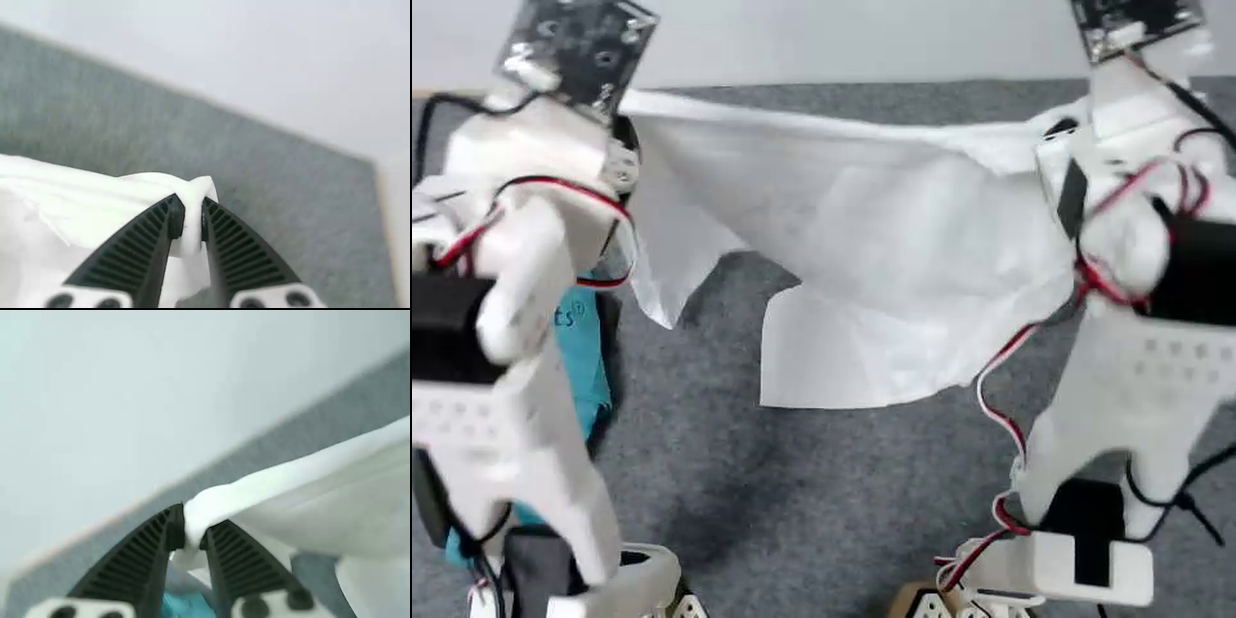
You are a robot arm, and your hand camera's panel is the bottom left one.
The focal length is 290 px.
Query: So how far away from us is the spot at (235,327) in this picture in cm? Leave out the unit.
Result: 39.1
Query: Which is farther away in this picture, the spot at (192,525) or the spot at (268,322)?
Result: spot at (268,322)
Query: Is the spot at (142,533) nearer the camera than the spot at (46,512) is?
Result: Yes
